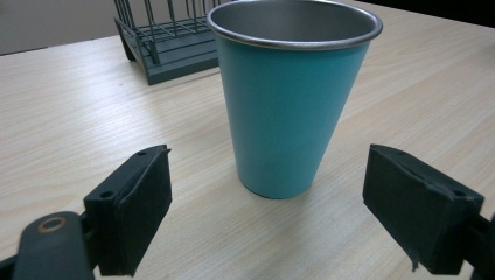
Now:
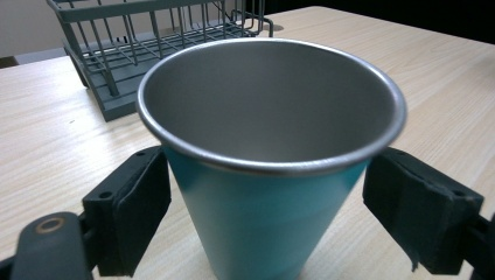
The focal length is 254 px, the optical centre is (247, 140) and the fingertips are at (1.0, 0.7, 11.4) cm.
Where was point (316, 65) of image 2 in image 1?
[328, 17]
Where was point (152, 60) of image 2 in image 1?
[188, 34]
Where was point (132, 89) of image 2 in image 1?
[169, 59]
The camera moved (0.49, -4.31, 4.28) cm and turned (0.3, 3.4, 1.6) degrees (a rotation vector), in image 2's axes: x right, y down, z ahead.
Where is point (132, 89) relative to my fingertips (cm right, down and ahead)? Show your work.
In image 1: (169, 59)
Lens distortion: small
Corrected for the turn = (169, 59) rotated by (-0.3, -3.4, -1.6) degrees = (150, 61)
Parallax in y = 61 - 89 = -28 px
Pixels from centre = 61 - 140 = -79 px
Depth = (focal length × move down - pixels from centre × move ahead) / parallax = (254 × (-4.31) - (-79) × 4.28) / (-28) = (-1094.74 - (-338.12)) / (-28) = -756.62 / (-28) = 27.0 cm
Right of the camera = (x - centre x) × depth / focal length = (132 - 247) × 27.0 / 254 = -12.2 cm
Down from the camera = (y - centre y) × depth / focal length = (89 - 140) × 27.0 / 254 = -5.4 cm
From the fingertips = (right, down, depth) - fingertips = (-12.2, -5.4, 27.0) - (1.0, 0.7, 11.4) = (-13.2, -6.1, 15.6) cm
Is that point where the fingertips would close? no
